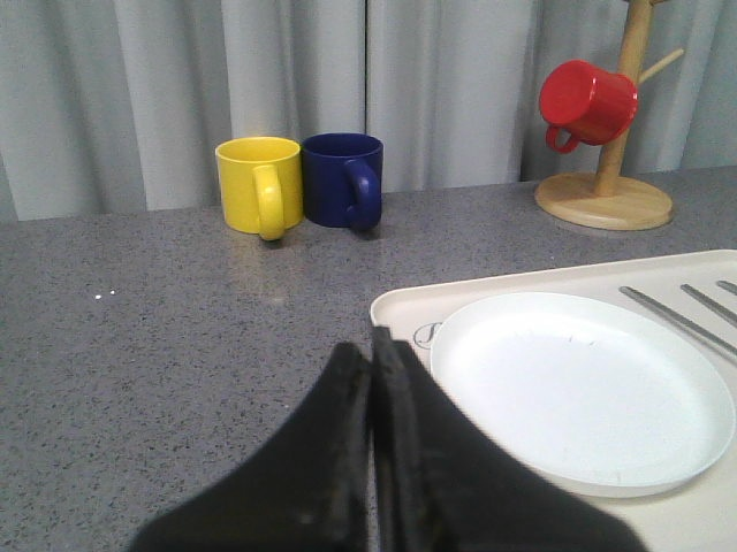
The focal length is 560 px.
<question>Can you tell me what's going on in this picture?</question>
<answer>A robot gripper reaches over a dark speckled countertop with a white plate on a pale tray, colourful mugs and a wooden mug stand.</answer>
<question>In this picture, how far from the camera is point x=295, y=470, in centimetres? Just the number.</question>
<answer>6.8</answer>
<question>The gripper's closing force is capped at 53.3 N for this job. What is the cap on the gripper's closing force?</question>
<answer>The closing force is capped at 53.3 N.</answer>
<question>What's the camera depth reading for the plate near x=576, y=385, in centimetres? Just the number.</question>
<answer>38.2</answer>
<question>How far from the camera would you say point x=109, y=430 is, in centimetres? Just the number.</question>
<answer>34.9</answer>
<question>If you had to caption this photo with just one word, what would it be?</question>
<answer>Kitchenware</answer>
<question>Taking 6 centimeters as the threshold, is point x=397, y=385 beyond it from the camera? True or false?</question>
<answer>true</answer>
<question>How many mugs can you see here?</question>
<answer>There are three mugs.</answer>
